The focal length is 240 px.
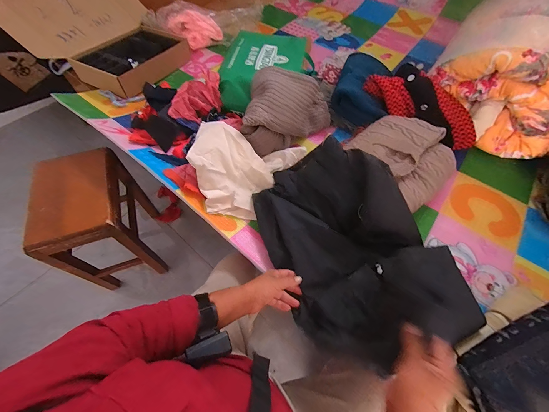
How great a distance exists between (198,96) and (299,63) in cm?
40.0

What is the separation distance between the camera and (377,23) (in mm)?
1295

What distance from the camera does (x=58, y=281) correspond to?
43.00 inches

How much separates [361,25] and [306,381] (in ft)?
5.205

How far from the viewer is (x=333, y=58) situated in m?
1.122

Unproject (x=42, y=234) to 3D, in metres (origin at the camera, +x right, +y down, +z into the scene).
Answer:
(-0.692, 0.085, 0.721)

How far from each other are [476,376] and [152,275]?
1.282 m

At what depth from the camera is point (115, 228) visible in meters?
0.715

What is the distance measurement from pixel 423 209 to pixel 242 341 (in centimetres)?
59.9

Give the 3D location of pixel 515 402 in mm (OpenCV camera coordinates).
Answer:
(393, 321, 395)

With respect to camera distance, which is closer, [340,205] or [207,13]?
[340,205]

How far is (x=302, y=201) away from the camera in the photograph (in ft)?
2.116

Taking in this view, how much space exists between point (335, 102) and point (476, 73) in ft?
1.324

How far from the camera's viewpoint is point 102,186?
2.541 ft

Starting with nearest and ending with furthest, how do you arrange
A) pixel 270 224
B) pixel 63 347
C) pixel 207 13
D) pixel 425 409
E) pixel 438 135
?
pixel 63 347
pixel 425 409
pixel 270 224
pixel 438 135
pixel 207 13

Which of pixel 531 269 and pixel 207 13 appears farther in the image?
pixel 207 13

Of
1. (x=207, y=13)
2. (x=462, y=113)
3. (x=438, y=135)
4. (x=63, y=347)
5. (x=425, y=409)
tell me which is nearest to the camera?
(x=63, y=347)

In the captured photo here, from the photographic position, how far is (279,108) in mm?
688

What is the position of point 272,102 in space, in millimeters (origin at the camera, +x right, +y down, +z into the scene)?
(-7, -290, 678)

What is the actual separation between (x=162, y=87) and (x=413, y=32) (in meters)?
1.255

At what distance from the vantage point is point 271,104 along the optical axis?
26.69 inches

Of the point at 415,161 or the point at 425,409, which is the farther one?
the point at 415,161

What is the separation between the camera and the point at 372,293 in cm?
51.0
